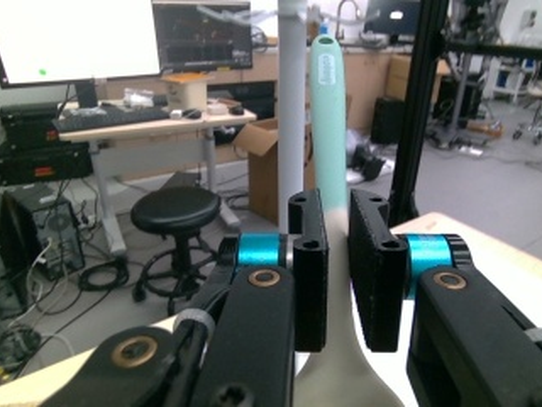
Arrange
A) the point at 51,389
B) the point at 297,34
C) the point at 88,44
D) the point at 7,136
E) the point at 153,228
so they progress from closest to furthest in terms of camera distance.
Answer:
the point at 297,34
the point at 51,389
the point at 153,228
the point at 88,44
the point at 7,136

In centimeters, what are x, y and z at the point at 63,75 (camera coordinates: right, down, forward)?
(-82.6, -51.2, 153.2)

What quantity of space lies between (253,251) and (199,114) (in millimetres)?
1687

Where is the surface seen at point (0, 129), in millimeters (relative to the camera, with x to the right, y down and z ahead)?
(-1775, -486, 2559)

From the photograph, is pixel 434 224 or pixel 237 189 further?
pixel 237 189

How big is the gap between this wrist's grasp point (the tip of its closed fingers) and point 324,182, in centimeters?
1.9

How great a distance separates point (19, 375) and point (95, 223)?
983 mm

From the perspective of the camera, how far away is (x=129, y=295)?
62.81 inches

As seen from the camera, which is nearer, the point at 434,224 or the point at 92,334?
the point at 434,224

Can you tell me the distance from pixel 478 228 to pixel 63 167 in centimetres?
276.7

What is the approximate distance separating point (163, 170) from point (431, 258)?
287.6 cm

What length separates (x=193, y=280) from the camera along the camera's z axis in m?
1.526

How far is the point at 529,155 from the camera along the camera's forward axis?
3.485m

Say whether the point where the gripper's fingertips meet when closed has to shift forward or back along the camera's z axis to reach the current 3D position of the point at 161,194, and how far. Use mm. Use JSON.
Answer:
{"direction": "forward", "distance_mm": 1334}

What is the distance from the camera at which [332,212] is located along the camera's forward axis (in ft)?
0.379

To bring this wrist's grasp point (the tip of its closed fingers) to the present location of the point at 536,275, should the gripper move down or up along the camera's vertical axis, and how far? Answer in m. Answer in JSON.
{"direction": "down", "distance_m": 0.132}

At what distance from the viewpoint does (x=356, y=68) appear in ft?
10.887

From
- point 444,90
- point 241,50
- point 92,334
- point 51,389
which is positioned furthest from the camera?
point 444,90

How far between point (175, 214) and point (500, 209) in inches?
87.07

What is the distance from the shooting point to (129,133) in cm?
153.1

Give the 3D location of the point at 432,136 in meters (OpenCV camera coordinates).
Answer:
(1.682, -0.695, 3.693)

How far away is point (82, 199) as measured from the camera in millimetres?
2371

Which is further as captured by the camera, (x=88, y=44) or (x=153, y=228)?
(x=88, y=44)

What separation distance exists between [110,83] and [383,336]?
2198 mm

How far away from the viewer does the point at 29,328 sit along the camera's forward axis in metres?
1.391

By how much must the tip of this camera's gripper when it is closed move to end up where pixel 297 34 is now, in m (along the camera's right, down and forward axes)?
(-0.002, -0.112, 0.115)

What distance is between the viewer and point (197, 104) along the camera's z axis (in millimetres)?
1798
